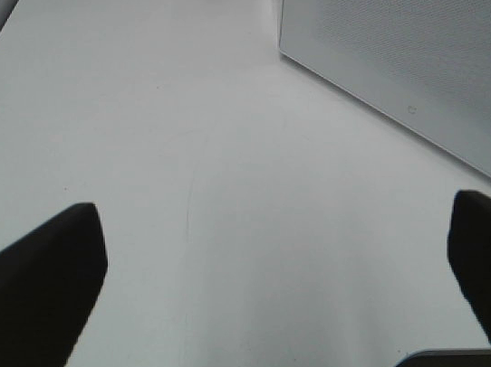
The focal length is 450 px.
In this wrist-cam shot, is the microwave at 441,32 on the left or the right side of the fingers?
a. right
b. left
a
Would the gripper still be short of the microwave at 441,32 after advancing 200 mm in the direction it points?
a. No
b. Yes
b
